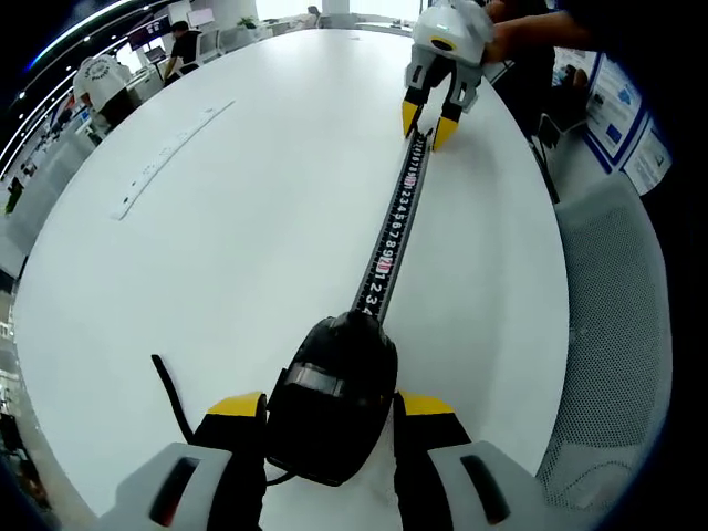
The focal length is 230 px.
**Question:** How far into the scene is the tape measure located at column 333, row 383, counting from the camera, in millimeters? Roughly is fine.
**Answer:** 71

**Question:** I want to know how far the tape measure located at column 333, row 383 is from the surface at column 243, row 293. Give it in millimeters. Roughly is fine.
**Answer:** 131

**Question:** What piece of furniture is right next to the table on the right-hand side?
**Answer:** A grey mesh-backed chair

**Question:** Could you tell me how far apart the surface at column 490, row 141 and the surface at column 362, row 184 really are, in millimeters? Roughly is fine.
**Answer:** 278

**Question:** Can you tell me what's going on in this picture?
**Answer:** Two grippers with yellow-tipped fingers stretch out a black tape measure over a white table in an office, with a few people in the background.

